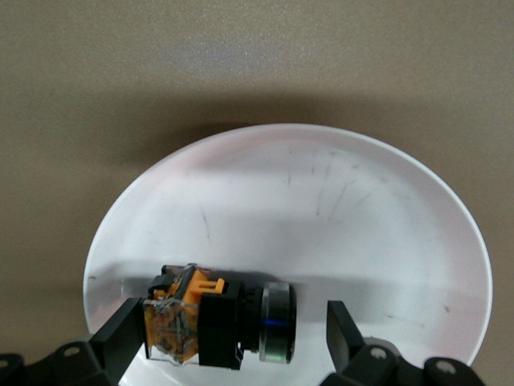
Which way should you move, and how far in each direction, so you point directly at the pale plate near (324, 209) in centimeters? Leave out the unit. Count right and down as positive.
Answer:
(+4.1, -5.5)
